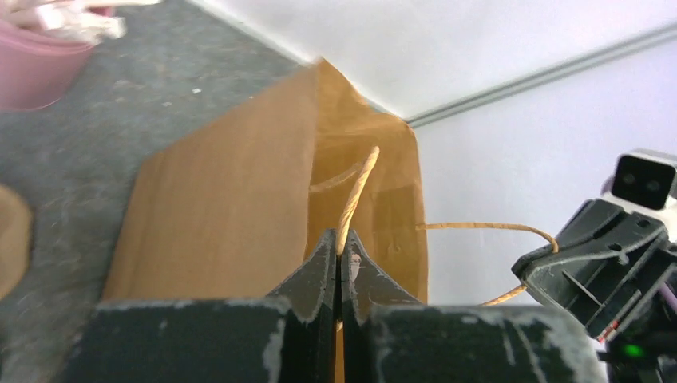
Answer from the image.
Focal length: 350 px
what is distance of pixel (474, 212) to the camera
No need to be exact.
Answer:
Close to 90 centimetres.
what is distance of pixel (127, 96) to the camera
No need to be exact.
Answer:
Close to 44 centimetres.
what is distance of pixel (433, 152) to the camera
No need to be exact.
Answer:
Close to 100 centimetres.
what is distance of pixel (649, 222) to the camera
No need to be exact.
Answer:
Close to 26 centimetres.
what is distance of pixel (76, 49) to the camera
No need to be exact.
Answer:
Close to 28 centimetres.
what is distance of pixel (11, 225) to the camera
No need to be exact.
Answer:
Close to 29 centimetres.
